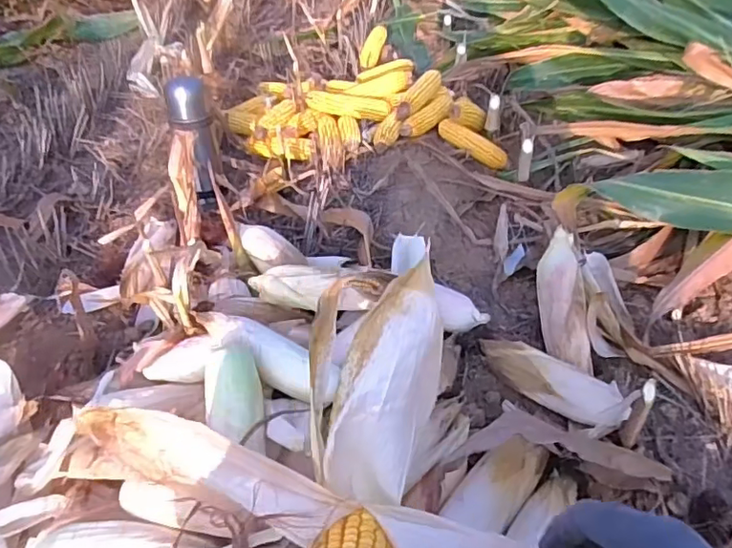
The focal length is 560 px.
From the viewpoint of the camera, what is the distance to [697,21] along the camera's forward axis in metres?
1.28

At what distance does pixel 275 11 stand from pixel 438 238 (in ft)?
5.57

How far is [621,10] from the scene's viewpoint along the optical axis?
1384mm

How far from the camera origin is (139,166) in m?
1.43

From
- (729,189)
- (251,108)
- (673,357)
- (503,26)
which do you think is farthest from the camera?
(503,26)

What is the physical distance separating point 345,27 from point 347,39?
0.452ft

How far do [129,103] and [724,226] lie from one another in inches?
61.84

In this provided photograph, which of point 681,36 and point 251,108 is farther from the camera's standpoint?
point 251,108

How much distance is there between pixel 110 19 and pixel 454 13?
1.32 m

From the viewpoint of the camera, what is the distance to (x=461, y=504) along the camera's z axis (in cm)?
69.8

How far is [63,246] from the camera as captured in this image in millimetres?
1164

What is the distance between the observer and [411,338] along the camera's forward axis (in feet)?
1.15

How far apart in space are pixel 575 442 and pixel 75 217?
1107mm

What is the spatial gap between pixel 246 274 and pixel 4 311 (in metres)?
0.40

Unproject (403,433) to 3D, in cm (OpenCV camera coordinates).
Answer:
(2.5, 10.7, 37.5)

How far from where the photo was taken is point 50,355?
98.0 cm

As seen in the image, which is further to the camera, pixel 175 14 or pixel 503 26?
pixel 175 14

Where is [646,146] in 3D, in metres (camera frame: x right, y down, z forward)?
(0.650, -0.296, 1.300)

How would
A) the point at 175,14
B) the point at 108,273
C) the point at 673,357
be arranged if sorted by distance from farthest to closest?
the point at 175,14 > the point at 108,273 > the point at 673,357

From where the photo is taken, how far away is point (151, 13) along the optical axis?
6.602 ft

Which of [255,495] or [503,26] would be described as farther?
[503,26]

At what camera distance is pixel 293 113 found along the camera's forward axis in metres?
1.47

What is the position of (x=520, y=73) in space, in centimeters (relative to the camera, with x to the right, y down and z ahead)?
(45.3, -58.8, 164.8)
